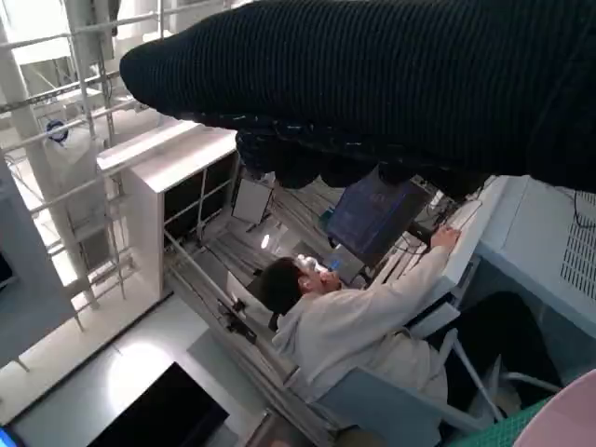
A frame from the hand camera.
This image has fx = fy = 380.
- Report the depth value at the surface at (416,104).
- I'd say 2.5 inches.
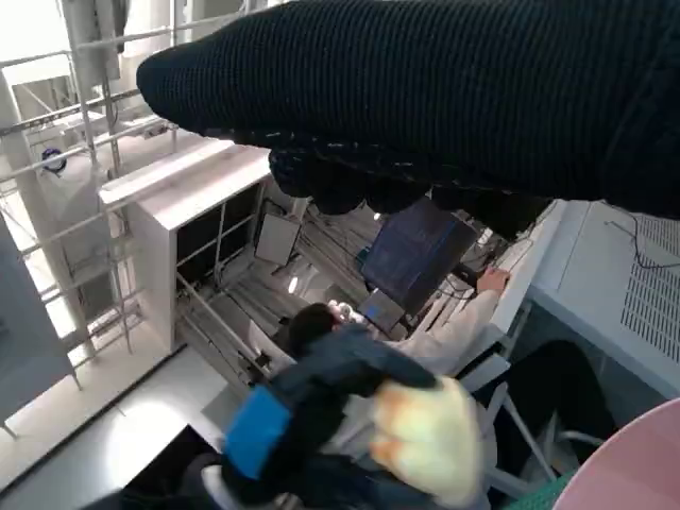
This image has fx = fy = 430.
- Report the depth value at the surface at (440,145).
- I'd say 2.7 inches.
